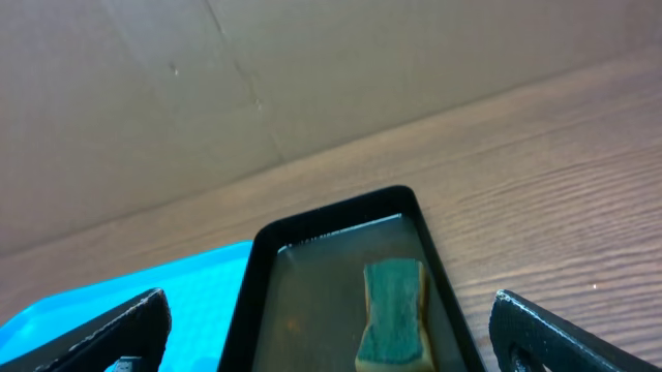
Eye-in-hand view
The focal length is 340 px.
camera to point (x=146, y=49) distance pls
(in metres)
The depth is 0.546 m.
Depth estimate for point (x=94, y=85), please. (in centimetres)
I'd say 57.4 cm.
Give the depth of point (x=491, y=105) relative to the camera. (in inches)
Around 21.8 in.
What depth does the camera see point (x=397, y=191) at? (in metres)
Around 0.371 m.
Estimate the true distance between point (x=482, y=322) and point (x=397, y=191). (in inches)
Estimated: 6.2 in.
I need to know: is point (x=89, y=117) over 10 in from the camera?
Yes.
